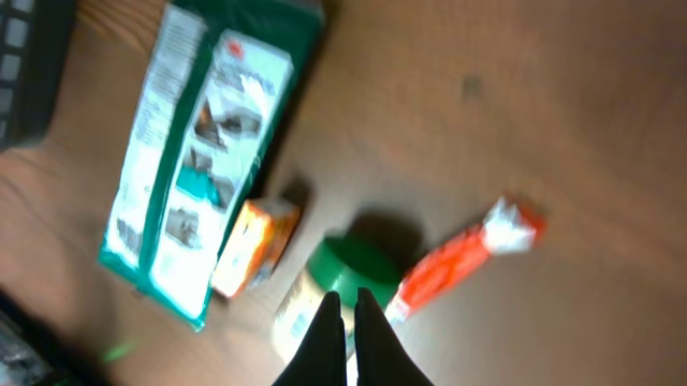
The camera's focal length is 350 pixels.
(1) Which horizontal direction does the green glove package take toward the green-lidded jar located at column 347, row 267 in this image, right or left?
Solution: right
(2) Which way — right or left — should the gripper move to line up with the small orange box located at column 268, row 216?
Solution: left
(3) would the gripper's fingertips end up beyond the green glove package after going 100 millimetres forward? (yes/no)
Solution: No
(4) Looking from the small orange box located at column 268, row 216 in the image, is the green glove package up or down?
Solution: up
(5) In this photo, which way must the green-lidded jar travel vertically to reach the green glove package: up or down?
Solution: up
